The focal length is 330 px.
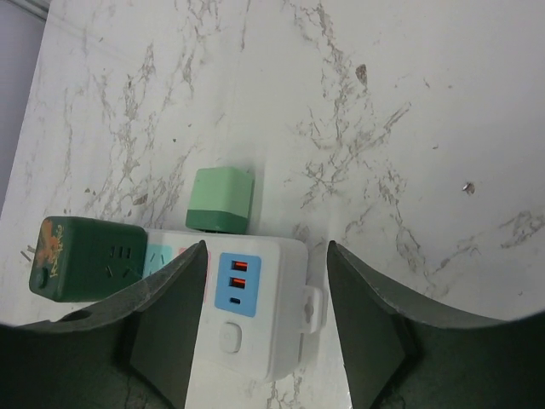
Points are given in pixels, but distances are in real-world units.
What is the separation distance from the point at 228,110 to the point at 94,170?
0.232 m

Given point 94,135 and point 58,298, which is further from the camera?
point 94,135

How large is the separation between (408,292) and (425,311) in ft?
0.052

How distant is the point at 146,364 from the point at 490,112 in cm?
17.8

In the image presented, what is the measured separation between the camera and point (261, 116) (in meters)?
0.252

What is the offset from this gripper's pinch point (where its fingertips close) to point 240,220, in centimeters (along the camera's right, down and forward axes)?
(-1.9, -1.0, 8.3)

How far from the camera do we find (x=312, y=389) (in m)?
0.189

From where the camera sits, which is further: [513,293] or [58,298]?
[58,298]

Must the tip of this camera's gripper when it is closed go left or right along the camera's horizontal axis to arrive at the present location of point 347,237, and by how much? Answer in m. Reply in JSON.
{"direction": "right", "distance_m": 0.046}

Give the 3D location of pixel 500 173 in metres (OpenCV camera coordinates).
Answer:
(0.106, -0.015, 0.152)

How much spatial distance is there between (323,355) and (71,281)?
0.165m

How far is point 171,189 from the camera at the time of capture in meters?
0.305

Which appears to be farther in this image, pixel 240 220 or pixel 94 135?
pixel 94 135

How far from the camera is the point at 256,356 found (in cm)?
17.9

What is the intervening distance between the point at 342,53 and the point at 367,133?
62 millimetres

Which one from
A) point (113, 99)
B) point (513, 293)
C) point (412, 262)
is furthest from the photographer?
point (113, 99)

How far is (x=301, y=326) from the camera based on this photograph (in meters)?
0.197

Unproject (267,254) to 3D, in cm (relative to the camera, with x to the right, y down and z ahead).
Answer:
(-0.2, 2.7, 18.8)

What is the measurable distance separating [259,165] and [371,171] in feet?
0.280

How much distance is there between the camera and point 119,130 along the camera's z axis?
0.389 m

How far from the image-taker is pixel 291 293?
0.189 metres

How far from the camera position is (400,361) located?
0.223 feet

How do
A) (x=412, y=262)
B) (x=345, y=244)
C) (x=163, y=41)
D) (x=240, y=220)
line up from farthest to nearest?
(x=163, y=41) → (x=240, y=220) → (x=345, y=244) → (x=412, y=262)

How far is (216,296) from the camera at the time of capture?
20.5cm

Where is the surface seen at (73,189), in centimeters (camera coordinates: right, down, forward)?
(-26.3, -2.1, 43.9)

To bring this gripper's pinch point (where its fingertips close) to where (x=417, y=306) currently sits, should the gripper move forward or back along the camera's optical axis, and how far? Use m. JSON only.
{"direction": "back", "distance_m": 0.069}

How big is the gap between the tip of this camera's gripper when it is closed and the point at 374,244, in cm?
6.7
